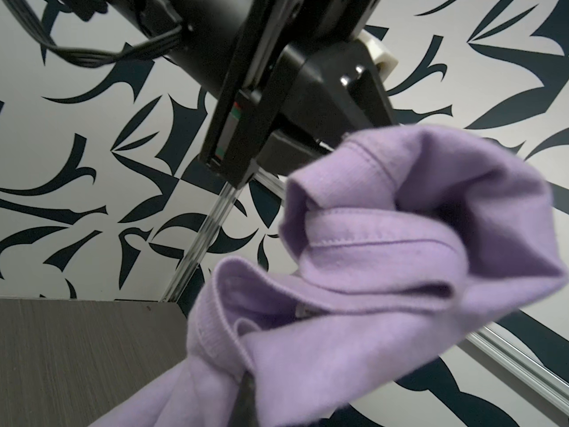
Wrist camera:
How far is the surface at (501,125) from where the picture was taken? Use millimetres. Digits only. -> 480
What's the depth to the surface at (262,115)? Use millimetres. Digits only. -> 125
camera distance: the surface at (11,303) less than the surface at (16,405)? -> No.
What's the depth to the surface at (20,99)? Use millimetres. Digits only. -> 427
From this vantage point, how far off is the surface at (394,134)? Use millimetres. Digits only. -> 92
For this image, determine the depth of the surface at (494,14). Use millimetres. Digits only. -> 516
